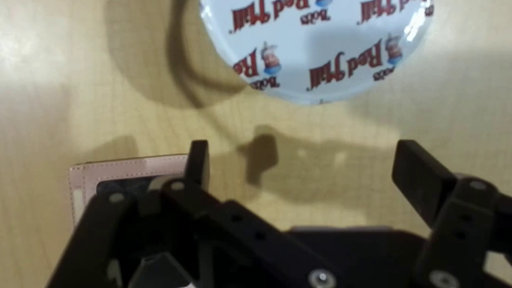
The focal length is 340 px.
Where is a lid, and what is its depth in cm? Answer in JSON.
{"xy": [317, 15], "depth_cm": 13.2}
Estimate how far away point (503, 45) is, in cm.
23.1
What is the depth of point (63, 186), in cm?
21.6
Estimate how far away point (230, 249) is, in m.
0.084
